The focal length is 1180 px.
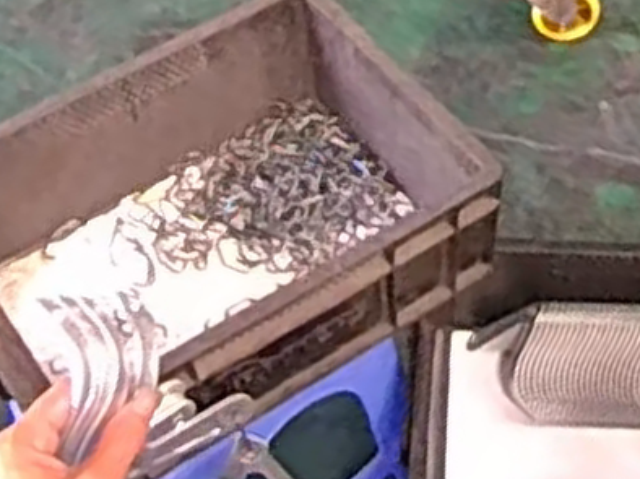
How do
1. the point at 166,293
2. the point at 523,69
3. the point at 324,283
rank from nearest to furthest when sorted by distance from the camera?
the point at 324,283 → the point at 166,293 → the point at 523,69

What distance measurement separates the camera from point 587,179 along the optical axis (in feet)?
4.14

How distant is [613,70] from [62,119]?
2.389 feet

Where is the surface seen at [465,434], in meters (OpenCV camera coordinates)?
(0.117, 0.157, 0.937)

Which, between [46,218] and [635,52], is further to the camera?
[635,52]

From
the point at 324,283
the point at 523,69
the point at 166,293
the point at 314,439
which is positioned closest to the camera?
the point at 324,283

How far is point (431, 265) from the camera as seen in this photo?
0.84m

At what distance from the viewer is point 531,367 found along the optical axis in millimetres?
934

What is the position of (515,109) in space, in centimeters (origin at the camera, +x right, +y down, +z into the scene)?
(21.9, -14.6, 131.7)

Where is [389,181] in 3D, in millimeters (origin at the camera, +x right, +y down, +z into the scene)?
(53, -45, 906)

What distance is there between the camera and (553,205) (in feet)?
4.11

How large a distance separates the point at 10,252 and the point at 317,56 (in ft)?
0.91

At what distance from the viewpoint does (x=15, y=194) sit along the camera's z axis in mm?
871

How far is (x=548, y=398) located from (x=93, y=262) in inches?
14.53

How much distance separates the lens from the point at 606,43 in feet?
4.53

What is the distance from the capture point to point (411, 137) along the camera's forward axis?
0.84m

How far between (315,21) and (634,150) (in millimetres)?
509

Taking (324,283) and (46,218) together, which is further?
(46,218)

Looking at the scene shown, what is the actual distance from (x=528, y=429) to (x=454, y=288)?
16.4cm

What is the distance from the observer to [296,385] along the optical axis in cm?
80.2

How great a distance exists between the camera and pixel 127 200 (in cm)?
92.2

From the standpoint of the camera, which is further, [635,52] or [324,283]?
[635,52]

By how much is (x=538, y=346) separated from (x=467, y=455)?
0.10 metres
